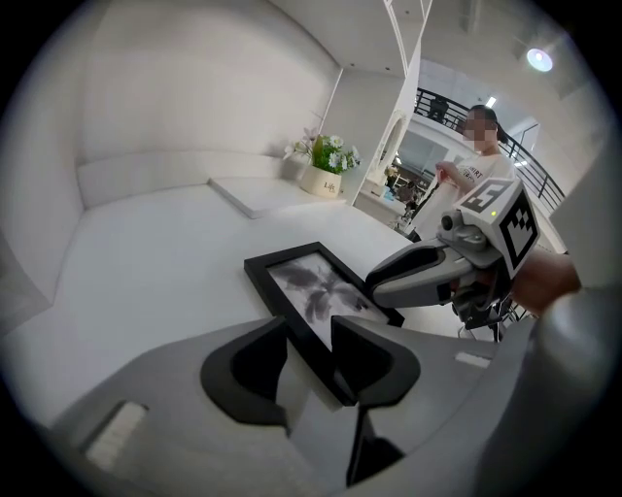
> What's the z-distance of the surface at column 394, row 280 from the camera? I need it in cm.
That's 14 cm.
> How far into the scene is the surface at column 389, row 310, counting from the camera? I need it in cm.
Estimated at 15 cm.
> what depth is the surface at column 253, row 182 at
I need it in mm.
Around 353 mm.
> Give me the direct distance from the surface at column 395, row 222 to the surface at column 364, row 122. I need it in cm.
About 88 cm.
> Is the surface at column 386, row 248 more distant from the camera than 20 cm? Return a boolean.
true
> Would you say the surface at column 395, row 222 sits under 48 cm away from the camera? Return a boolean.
false
